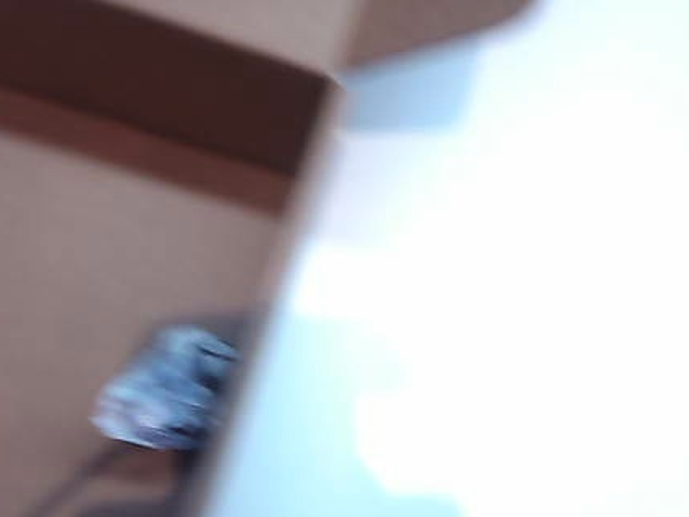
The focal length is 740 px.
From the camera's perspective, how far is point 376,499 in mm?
235

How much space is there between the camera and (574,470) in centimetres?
24.9

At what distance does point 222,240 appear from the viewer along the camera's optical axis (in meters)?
0.255

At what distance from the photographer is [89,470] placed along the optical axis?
222 mm

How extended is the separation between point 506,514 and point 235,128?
15.7 centimetres

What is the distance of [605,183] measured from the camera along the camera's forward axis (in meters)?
0.290

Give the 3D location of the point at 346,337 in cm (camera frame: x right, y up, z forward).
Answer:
(0.1, -2.7, 25.1)

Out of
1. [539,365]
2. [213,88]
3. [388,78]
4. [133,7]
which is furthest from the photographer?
[388,78]

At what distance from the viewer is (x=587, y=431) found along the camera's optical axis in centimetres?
25.5

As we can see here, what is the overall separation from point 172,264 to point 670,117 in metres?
0.207

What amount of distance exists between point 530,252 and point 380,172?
63 mm

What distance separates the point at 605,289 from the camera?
27.5 cm

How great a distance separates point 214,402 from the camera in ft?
0.709

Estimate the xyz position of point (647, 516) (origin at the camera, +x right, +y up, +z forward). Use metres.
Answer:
(0.102, -0.087, 0.248)

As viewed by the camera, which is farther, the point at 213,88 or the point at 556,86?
the point at 556,86

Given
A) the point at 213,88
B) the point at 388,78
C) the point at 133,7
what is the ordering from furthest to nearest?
the point at 388,78 → the point at 213,88 → the point at 133,7

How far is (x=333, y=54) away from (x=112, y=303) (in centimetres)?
10.6

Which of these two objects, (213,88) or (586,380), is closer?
(213,88)

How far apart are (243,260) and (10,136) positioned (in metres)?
0.091

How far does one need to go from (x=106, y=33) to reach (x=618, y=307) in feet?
0.650

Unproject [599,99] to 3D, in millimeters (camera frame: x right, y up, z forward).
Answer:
(102, 64, 304)

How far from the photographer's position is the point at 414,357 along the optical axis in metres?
0.253

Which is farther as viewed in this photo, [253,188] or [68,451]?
[253,188]
